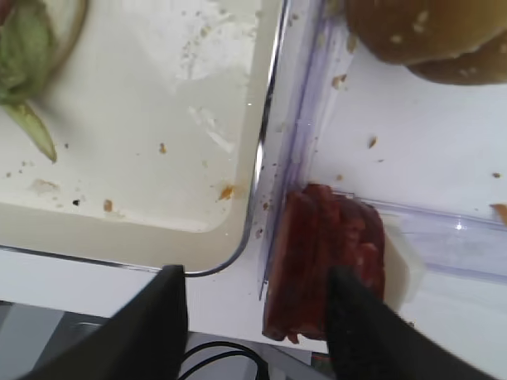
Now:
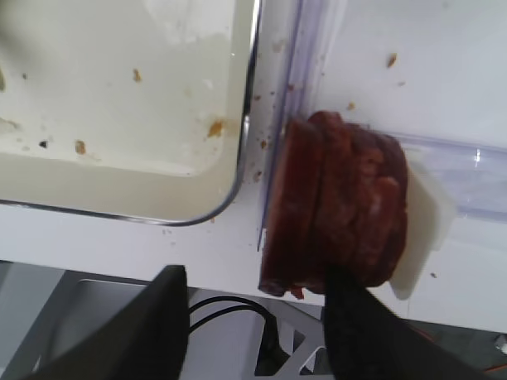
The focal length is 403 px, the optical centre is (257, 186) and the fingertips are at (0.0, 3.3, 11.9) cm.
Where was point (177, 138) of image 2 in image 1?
[192, 200]
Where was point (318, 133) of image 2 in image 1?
[313, 204]
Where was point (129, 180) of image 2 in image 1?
[148, 235]
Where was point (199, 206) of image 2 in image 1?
[209, 258]
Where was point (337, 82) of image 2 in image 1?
[328, 158]
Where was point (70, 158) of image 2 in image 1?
[97, 215]
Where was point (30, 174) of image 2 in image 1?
[62, 228]
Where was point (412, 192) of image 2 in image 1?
[388, 254]
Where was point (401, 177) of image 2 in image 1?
[379, 242]
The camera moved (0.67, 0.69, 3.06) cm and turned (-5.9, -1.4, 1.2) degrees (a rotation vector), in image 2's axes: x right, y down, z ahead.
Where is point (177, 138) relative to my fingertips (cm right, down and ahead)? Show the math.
Same point in image 1: (192, 200)
Lens distortion: small
Corrected for the turn = (192, 200) rotated by (5.9, 1.4, -1.2) degrees = (202, 160)
Disparity in x = 202 - 177 = 25 px
Pixels from centre = 202 - 257 = -55 px
Depth = (focal length * move right - pixels from centre * move ahead) / disparity = (403 * 0.67 - (-55) * 3.06) / 25 = (270.01 - (-168.3)) / 25 = 438.31 / 25 = 17.5 cm
Right of the camera = (x - centre x) * depth / focal length = (177 - 257) * 17.5 / 403 = -3.5 cm
Down from the camera = (y - centre y) * depth / focal length = (138 - 186) * 17.5 / 403 = -2.1 cm
Offset = (right, down, depth) - fingertips = (-3.5, -2.1, 17.5) - (0.0, 3.3, 11.9) = (-3.5, -5.4, 5.6) cm
Between the fingers? no
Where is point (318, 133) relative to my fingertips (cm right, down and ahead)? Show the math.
Same point in image 1: (313, 204)
Lens distortion: small
Corrected for the turn = (313, 204) rotated by (5.9, 1.4, -1.2) degrees = (323, 161)
Disparity in y = 161 - 133 = 28 px
Pixels from centre = 161 - 186 = -25 px
Depth = (focal length * move down - pixels from centre * move ahead) / disparity = (403 * 0.69 - (-25) * 3.06) / 28 = (278.07 - (-76.5)) / 28 = 354.57 / 28 = 12.7 cm
Right of the camera = (x - centre x) * depth / focal length = (318 - 257) * 12.7 / 403 = 1.9 cm
Down from the camera = (y - centre y) * depth / focal length = (133 - 186) * 12.7 / 403 = -1.7 cm
Offset = (right, down, depth) - fingertips = (1.9, -1.7, 12.7) - (0.0, 3.3, 11.9) = (1.9, -5.0, 0.8) cm
Between the fingers? no
